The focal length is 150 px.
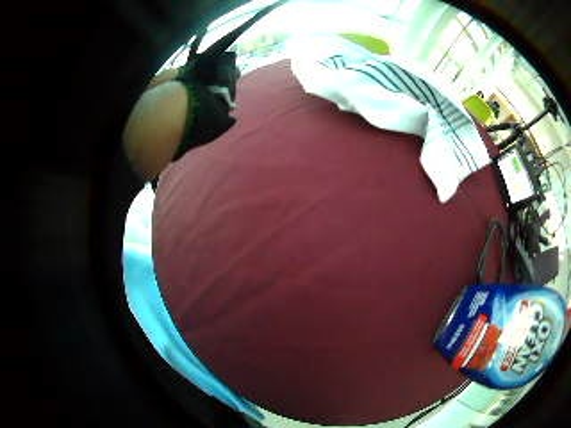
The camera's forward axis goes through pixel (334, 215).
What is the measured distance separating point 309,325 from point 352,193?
12.3cm

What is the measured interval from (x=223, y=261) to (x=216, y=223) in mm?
37

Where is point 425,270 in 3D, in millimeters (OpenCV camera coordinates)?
(89, 54, 119)

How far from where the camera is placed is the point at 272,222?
11.8 centimetres

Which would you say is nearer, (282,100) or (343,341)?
(343,341)

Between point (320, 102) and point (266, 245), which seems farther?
point (320, 102)

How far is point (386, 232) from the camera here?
0.410 feet

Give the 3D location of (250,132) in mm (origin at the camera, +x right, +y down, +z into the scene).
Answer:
(-100, -99, 137)

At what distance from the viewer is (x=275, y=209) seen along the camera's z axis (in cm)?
12.0

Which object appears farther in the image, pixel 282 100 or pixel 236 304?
pixel 282 100

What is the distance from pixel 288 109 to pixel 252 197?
0.124 metres

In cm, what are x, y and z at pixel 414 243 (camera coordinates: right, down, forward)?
(7.7, 2.6, 12.5)

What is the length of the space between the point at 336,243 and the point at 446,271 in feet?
0.417

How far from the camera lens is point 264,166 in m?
0.128

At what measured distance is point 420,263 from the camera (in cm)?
12.1

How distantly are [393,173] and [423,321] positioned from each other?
16.1 cm

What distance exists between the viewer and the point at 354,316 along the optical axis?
4.12 inches

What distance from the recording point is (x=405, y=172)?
14.3 centimetres

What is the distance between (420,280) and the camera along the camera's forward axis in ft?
0.383

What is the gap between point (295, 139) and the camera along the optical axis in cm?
13.8

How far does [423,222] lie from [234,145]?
8.89 inches
